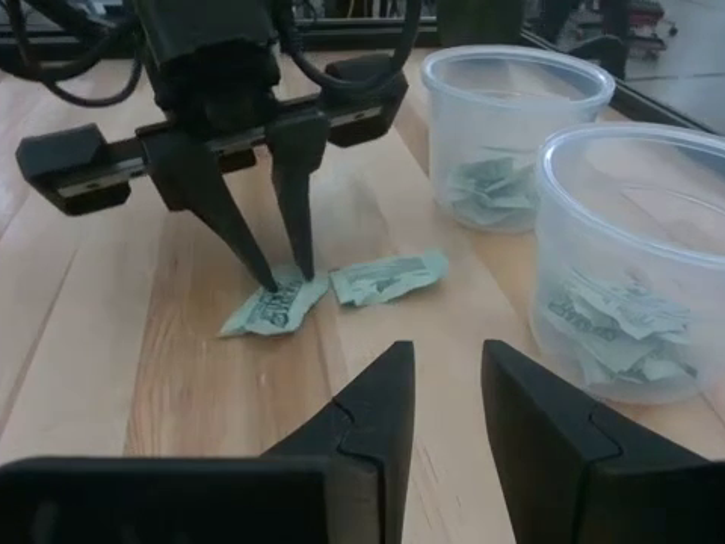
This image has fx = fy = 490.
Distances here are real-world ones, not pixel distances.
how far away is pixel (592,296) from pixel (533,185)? 114 mm.
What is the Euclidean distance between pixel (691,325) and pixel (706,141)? 96 mm.
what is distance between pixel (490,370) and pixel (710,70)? 4068 mm.
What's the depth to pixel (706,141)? 203 mm.
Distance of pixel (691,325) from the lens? 158 mm.
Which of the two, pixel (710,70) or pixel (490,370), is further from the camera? Pixel (710,70).
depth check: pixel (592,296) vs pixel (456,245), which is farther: Pixel (456,245).
